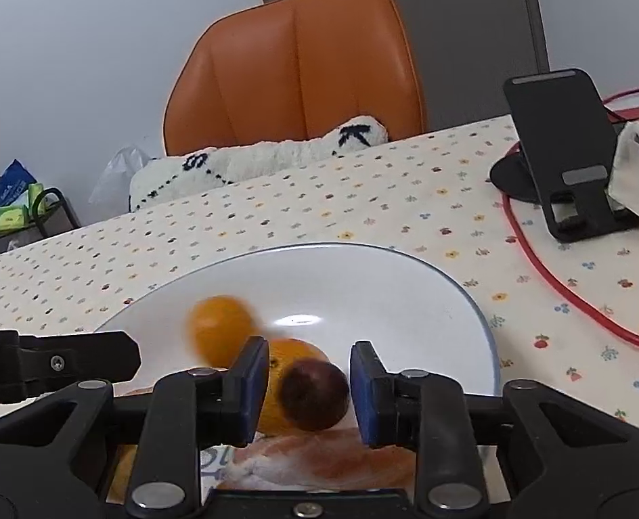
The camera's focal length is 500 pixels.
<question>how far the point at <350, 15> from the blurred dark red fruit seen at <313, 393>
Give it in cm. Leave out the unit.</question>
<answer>66.7</answer>
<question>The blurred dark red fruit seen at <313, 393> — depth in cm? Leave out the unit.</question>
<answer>12.5</answer>
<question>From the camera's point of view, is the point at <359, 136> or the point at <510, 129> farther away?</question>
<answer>point at <359, 136></answer>
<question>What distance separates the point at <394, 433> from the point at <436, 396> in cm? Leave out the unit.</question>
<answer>1.2</answer>
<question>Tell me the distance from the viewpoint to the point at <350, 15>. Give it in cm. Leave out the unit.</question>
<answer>66.8</answer>
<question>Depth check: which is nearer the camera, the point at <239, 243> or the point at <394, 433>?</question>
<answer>point at <394, 433></answer>
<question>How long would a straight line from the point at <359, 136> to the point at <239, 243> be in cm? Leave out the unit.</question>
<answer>31.7</answer>
